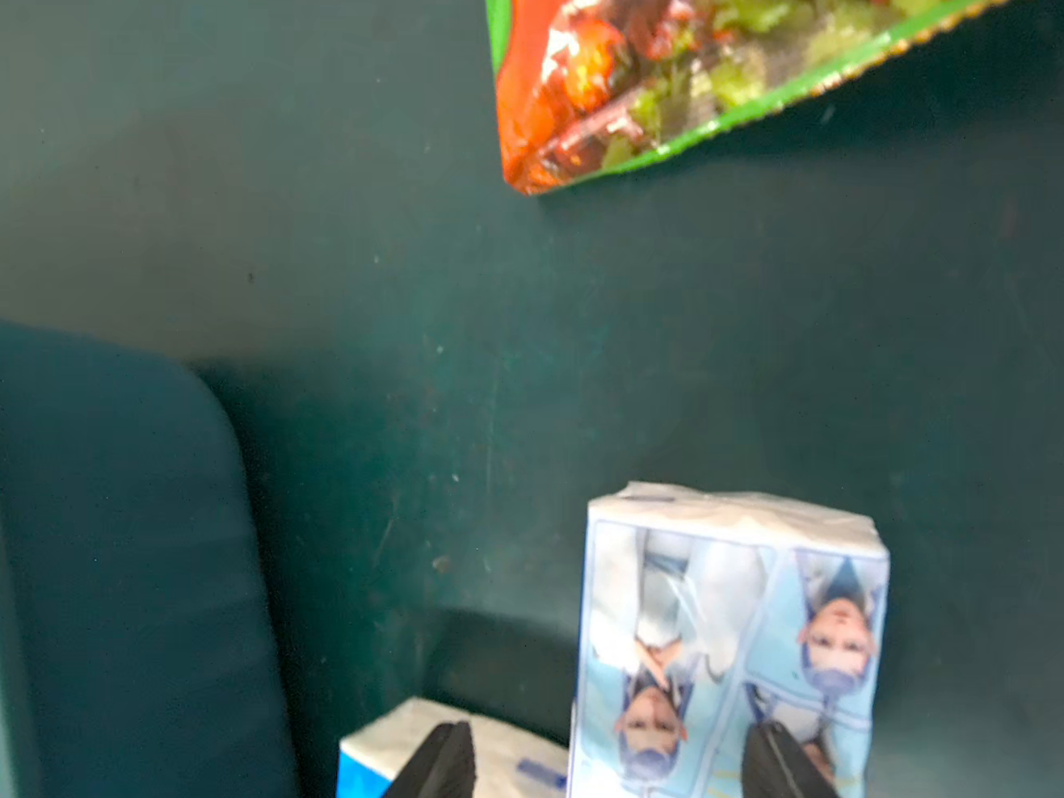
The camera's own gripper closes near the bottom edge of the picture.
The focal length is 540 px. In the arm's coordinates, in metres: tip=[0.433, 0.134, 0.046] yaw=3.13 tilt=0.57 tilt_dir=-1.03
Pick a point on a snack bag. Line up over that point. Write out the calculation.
Snack bag: pixel (635, 65)
Where the gripper would land: (594, 758)
Gap right in the picture ≈ 0.006 m
Gap up in the picture ≈ 0.119 m
Picture right, in the arm's axes = (cos(yaw), sin(yaw)) = (cos(3.13), sin(3.13)) = (-1.000, 0.012)
Picture up, in the arm's axes = (-sin(yaw), cos(yaw)) = (-0.012, -1.000)
Move = gap right * picture right + gap up * picture up = 0.006 * (-1.000, 0.012) + 0.119 * (-0.012, -1.000) = (-0.007, -0.119) m
Goal = tip + move = (0.433, 0.134) + (-0.007, -0.119) = (0.426, 0.015) m
Distance to move = sqrt((-0.007)^2 + (-0.119)^2) = 0.119 m
Already lined up (within 0.02 m)? 0.119 >= 0.02, so no
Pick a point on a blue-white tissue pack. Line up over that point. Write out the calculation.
Blue-white tissue pack: pixel (732, 627)
Where the gripper would land: (594, 758)
Gap right in the picture ≈ 0.024 m
Gap up in the picture ≈ 0.024 m
Picture right, in the arm's axes = (cos(yaw), sin(yaw)) = (cos(3.13), sin(3.13)) = (-1.000, 0.012)
Picture up, in the arm's axes = (-sin(yaw), cos(yaw)) = (-0.012, -1.000)
Move = gap right * picture right + gap up * picture up = 0.024 * (-1.000, 0.012) + 0.024 * (-0.012, -1.000) = (-0.024, -0.024) m
Goal = tip + move = (0.433, 0.134) + (-0.024, -0.024) = (0.409, 0.110) m
Distance to move = sqrt((-0.024)^2 + (-0.024)^2) = 0.034 m
Already lined up (within 0.02 m)? 0.034 >= 0.02, so no
